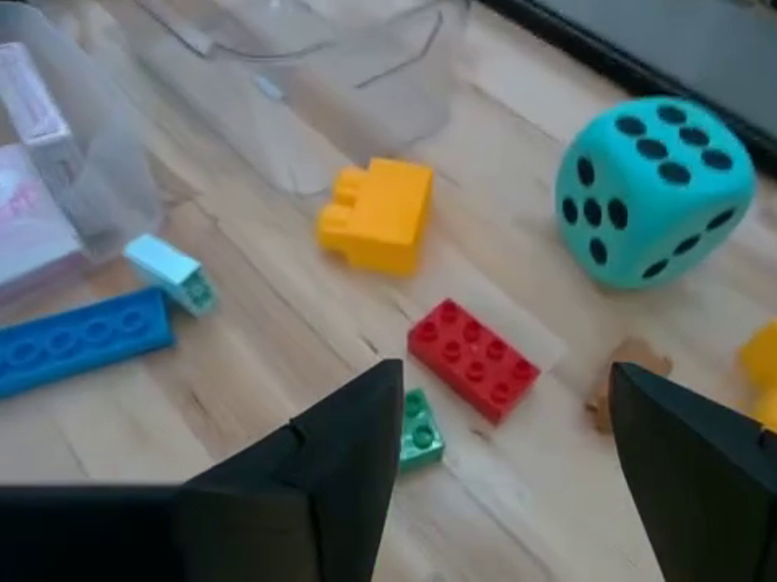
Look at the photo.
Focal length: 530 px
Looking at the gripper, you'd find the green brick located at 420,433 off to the left in this shot.
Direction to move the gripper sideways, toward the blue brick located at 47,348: left.
